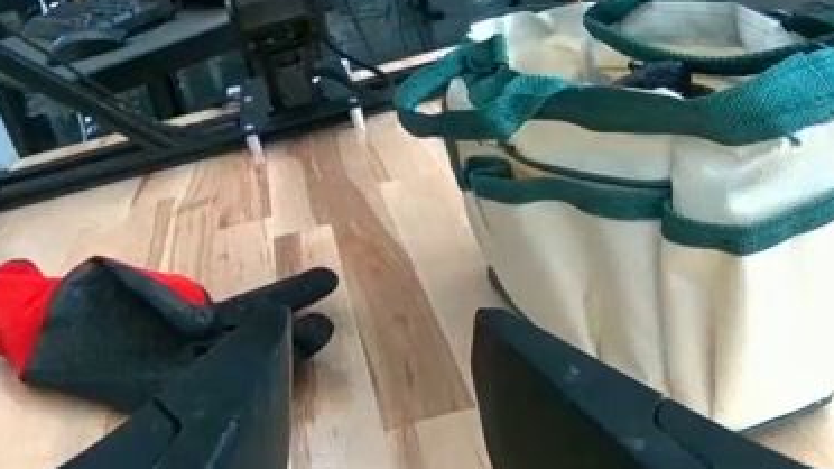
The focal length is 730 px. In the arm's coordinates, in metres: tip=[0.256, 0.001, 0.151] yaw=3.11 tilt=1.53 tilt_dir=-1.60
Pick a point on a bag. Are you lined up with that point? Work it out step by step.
Bag: at (649, 122)
Going straight down, the gripper lands: below the image
Offset right in the image ≈ 0.088 m
Offset up in the image ≈ 0.125 m
Image right, in the arm's axes = (cos(yaw), sin(yaw)) = (cos(3.11), sin(3.11)) = (-1.000, 0.032)
Image up, in the arm's axes = (-sin(yaw), cos(yaw)) = (-0.032, -1.000)
Move = offset right × image right + offset up × image up = 0.088 × (-1.000, 0.032) + 0.125 × (-0.032, -1.000) = (-0.092, -0.122) m
Target = tip + move = (0.256, 0.001) + (-0.092, -0.122) = (0.164, -0.121) m
Distance to move = √((-0.092)² + (-0.122)²) = 0.153 m
Lined up (within 0.02 m)? 0.153 ≥ 0.02, so no
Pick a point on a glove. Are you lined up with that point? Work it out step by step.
Glove: at (99, 330)
Going straight down, the gripper lands: below the image
Offset right in the image ≈ -0.176 m
Offset up in the image ≈ 0.268 m
Image right, in the arm's axes = (cos(yaw), sin(yaw)) = (cos(3.11), sin(3.11)) = (-1.000, 0.032)
Image up, in the arm's axes = (-sin(yaw), cos(yaw)) = (-0.032, -1.000)
Move = offset right × image right + offset up × image up = -0.176 × (-1.000, 0.032) + 0.268 × (-0.032, -1.000) = (0.167, -0.274) m
Target = tip + move = (0.256, 0.001) + (0.167, -0.274) = (0.423, -0.273) m
Distance to move = √(0.167² + (-0.274)²) = 0.321 m
Lined up (within 0.02 m)? 0.321 ≥ 0.02, so no
